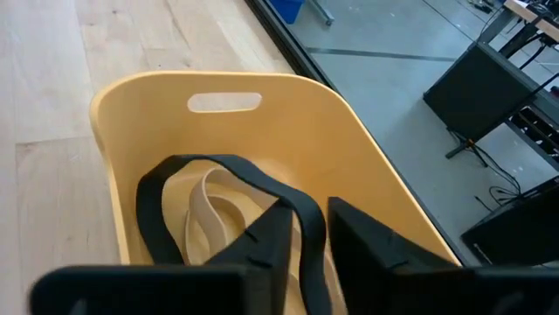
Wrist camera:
After a 5.2 cm push forward along its pointing axis, is the end effector still shy of the yellow bin at (301, 136)? (Y/N) -> Y
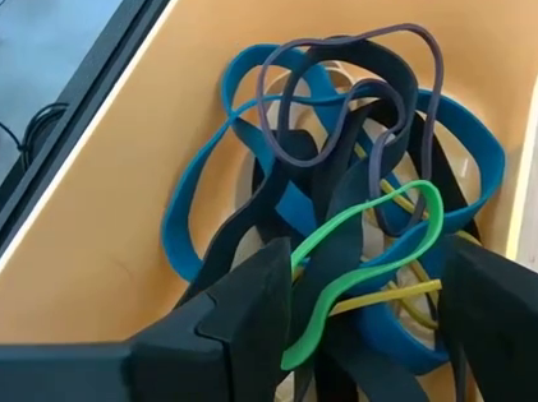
After a 1 cm push forward along its pointing axis, is the end effector still shy of the bin at (83, 282)? (Y/N) -> Y
